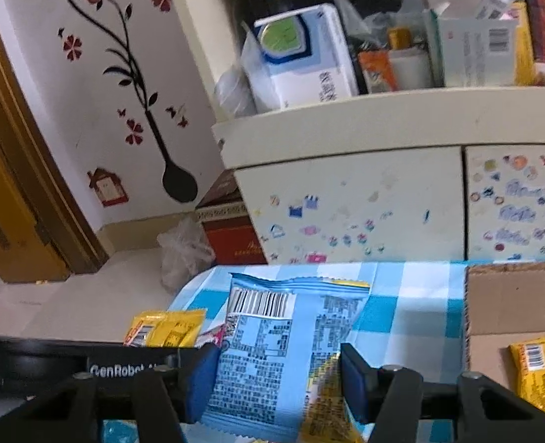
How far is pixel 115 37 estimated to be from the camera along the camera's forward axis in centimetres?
91.2

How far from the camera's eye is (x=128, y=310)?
1.028 metres

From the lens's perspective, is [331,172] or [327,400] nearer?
[327,400]

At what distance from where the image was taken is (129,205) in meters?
1.266

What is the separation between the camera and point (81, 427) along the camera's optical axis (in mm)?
58

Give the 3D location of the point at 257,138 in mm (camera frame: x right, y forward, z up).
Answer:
(-17, 413, 94)

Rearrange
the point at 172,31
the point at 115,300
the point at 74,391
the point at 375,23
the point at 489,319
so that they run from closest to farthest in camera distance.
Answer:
the point at 74,391 < the point at 489,319 < the point at 375,23 < the point at 172,31 < the point at 115,300

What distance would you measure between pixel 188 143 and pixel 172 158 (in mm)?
84

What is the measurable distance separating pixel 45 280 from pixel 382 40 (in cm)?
160.4

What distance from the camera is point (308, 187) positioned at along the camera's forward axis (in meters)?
0.427

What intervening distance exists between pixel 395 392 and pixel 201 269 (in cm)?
86.1

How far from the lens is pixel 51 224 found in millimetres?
1228

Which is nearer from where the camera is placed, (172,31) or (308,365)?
(308,365)

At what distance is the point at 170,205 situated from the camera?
120.6 centimetres

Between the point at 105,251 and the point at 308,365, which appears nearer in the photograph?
the point at 308,365

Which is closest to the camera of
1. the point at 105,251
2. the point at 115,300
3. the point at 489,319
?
the point at 489,319

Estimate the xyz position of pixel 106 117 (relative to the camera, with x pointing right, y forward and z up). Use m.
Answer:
(-0.534, 1.080, 0.347)

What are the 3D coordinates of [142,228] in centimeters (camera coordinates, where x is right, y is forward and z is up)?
(-47.6, 129.5, -1.9)

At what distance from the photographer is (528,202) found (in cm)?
33.3

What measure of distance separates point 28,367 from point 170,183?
109.0 cm

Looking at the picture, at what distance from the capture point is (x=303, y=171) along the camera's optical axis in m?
0.417

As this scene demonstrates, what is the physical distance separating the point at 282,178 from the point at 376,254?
0.149m

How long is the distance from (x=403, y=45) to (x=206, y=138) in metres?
0.745
